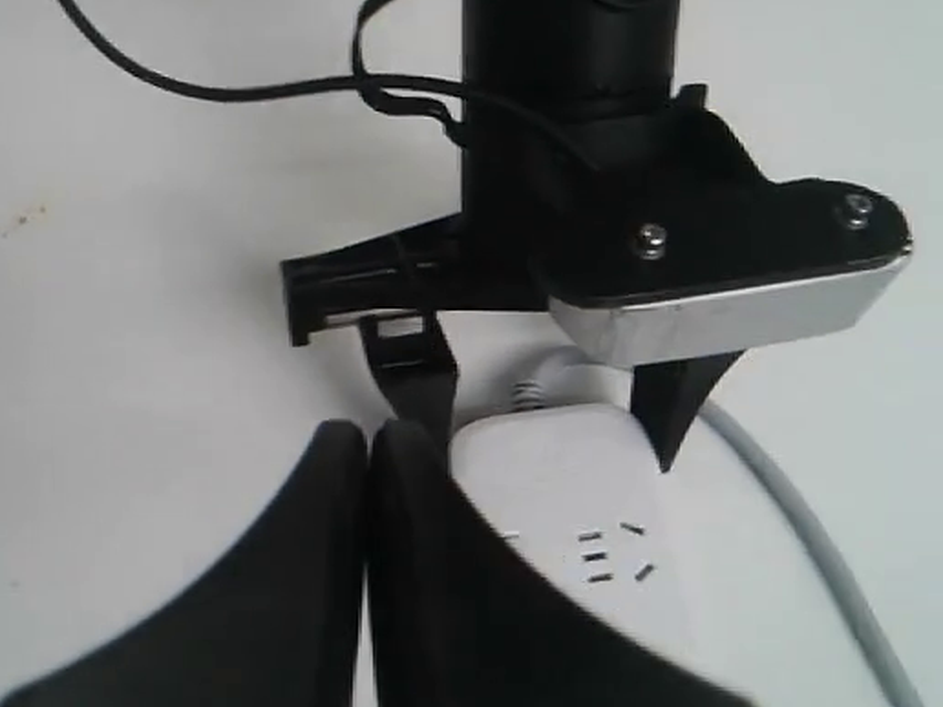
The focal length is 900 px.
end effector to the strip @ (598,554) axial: 13.3 cm
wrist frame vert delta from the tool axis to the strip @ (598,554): down by 10.5 cm
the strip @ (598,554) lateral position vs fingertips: right by 7.5 cm
